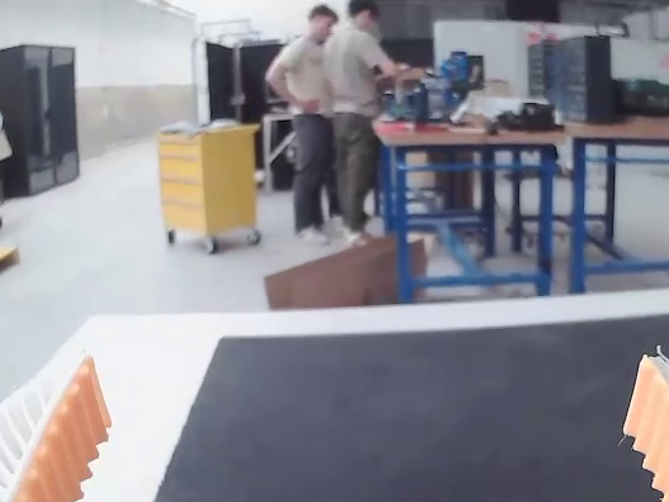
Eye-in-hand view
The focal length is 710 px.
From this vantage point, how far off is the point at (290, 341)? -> 1.02 m
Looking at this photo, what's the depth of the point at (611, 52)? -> 2.97 m
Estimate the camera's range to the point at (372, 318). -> 1.11 m
